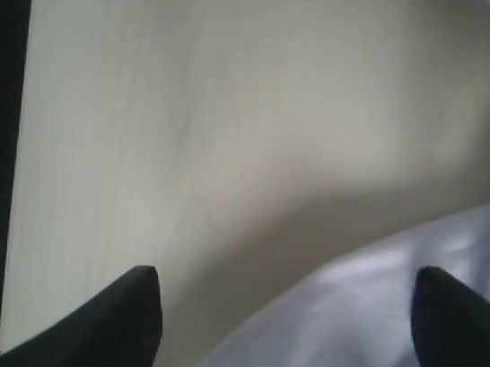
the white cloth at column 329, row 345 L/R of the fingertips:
Right
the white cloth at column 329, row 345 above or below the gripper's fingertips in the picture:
Below
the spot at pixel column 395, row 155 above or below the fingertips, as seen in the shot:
Above
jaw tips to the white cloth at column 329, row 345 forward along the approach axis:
0.009 m
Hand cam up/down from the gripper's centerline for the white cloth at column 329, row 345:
Down
